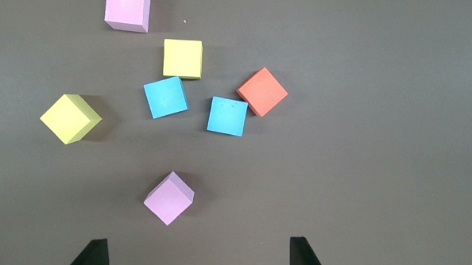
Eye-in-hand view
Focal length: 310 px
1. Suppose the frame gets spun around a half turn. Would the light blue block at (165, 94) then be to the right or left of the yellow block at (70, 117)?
left
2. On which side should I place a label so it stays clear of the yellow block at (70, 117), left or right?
right
